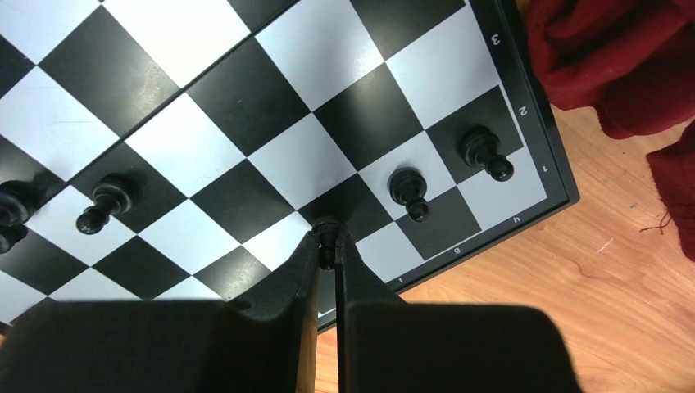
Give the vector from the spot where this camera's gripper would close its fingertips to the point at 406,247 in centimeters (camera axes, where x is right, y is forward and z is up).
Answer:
(3.6, 2.2, -0.6)

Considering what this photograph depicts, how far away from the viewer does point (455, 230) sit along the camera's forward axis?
16.8 cm

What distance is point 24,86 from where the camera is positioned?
0.117m

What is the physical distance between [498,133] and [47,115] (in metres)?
0.168

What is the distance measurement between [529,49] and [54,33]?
15.7cm

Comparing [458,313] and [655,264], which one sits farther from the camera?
[655,264]

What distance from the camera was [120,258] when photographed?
0.524 ft

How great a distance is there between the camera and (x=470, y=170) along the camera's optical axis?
151mm

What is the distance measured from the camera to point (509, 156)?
0.488ft

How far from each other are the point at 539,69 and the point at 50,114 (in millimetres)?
171

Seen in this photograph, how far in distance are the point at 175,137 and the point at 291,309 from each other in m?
0.091

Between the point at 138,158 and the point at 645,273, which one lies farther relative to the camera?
the point at 645,273

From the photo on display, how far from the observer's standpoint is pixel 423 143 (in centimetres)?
14.1

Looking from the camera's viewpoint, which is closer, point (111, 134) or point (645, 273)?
point (111, 134)

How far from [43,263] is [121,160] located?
71 mm

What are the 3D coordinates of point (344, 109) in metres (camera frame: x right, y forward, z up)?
(0.000, 0.131, 0.032)

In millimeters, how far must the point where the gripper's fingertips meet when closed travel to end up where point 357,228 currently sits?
18

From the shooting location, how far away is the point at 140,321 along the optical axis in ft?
0.106

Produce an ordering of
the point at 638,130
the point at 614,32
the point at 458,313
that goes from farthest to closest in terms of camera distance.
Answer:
the point at 638,130, the point at 614,32, the point at 458,313

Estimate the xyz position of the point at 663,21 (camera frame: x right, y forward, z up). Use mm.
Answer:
(85, 93, 46)

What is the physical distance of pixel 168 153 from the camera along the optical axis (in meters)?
0.134

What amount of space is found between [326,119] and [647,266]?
22.9 cm

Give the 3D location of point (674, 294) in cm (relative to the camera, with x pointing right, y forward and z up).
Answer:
(22.6, 23.9, -6.8)

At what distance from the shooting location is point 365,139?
13.8 centimetres

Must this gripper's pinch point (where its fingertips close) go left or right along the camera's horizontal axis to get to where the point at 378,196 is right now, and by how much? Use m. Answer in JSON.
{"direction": "right", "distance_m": 0.021}

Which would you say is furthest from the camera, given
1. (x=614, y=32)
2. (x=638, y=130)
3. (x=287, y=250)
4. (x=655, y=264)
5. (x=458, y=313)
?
(x=655, y=264)

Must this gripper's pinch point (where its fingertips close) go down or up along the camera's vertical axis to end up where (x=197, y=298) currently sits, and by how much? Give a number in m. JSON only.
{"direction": "down", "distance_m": 0.033}
